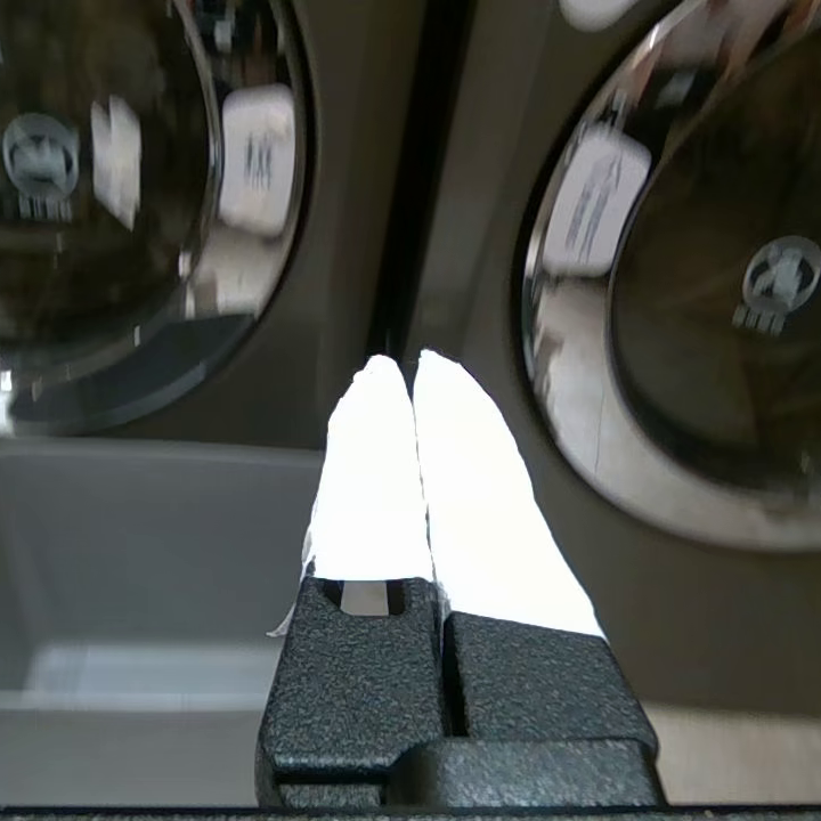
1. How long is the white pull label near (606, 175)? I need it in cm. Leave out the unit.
10.3
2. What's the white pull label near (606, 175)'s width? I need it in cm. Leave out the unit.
5.4
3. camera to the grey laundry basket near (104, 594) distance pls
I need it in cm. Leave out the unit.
80.9
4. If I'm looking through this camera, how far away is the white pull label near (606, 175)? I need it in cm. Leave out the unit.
51.6
